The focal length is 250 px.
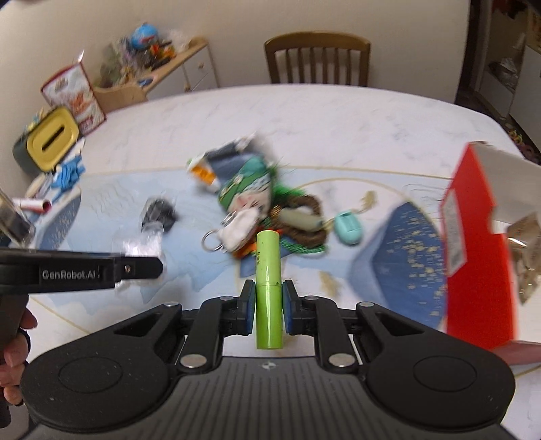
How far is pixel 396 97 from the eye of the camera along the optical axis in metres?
0.457

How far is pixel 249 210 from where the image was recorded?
0.266 metres

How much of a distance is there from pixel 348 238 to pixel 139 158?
0.410 meters

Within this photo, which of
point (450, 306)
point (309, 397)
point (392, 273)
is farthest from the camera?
point (392, 273)

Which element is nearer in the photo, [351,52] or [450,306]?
[450,306]

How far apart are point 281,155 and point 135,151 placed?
0.314 meters

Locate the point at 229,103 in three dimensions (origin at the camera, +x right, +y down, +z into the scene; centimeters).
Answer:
(-9.5, -29.2, 50.8)

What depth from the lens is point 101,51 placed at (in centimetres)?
58.3

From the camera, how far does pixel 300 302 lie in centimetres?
10.2

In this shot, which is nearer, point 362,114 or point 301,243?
point 301,243

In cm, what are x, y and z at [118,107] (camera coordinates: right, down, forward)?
(-49.3, -40.5, 62.3)

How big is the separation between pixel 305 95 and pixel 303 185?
288 millimetres

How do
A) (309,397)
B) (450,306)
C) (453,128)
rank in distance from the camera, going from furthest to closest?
(453,128) → (450,306) → (309,397)

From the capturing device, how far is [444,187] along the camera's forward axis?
0.291 meters

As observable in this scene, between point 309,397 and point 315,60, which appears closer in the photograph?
point 309,397

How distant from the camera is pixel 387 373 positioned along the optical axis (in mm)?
50

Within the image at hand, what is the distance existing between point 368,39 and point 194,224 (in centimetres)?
107.8

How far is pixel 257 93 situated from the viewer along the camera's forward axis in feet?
1.694

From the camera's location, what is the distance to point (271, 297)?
12.7 centimetres

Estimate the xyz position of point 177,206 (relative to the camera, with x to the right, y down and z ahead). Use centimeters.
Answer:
(-13.2, -3.8, 33.5)

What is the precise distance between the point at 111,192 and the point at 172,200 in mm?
153

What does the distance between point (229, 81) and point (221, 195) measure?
1057mm

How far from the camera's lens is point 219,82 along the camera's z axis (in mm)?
1070
